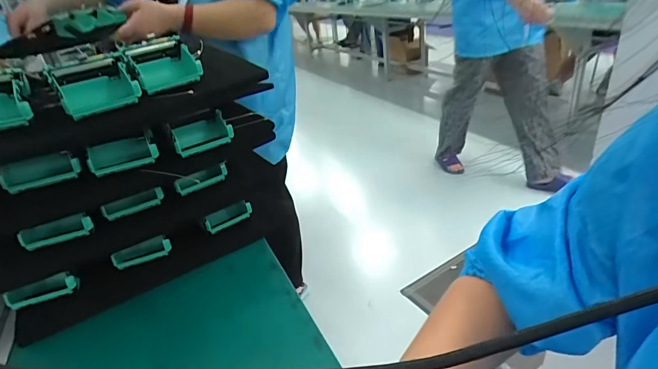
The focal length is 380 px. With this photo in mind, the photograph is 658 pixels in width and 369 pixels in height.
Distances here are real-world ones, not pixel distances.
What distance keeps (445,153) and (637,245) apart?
2.337 meters

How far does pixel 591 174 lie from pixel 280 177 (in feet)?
3.563

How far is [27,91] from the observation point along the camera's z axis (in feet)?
1.214

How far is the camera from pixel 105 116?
0.390 meters

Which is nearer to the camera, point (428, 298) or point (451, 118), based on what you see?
point (428, 298)

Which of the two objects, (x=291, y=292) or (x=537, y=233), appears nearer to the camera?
(x=537, y=233)

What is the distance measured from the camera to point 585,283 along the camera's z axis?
26.3cm

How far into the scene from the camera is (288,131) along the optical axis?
128.3cm

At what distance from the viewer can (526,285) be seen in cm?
28.4

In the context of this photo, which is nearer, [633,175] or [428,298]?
[633,175]

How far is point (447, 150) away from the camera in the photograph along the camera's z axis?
2.465 metres

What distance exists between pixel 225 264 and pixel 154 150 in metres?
0.169

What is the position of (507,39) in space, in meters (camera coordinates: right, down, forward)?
(0.851, -0.690, 1.816)

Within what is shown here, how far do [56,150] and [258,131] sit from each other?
222 millimetres

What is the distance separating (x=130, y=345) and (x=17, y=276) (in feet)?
0.518

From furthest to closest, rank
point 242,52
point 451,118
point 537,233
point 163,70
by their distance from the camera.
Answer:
point 451,118
point 242,52
point 163,70
point 537,233

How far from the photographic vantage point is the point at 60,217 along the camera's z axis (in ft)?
1.378

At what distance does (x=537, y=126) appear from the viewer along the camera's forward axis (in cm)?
200.9

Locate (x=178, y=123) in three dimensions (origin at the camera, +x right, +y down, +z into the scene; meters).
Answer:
(-0.183, -0.074, 0.464)

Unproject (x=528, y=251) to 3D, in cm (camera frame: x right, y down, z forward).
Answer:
(16.1, 5.4, 30.7)

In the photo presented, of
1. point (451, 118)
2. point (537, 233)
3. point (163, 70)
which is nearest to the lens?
point (537, 233)

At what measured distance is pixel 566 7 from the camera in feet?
7.506

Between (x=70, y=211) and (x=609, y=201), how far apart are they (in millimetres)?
502
